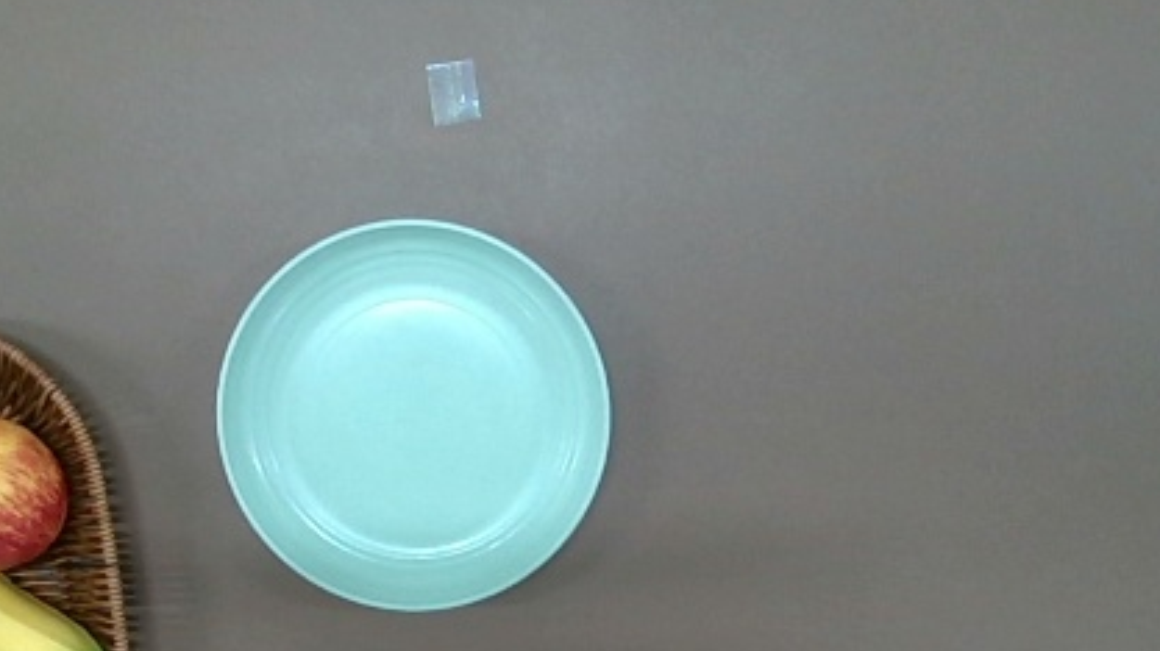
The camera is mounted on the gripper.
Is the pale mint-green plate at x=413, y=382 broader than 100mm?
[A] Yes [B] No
A
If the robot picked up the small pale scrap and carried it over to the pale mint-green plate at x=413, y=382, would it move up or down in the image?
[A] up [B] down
B
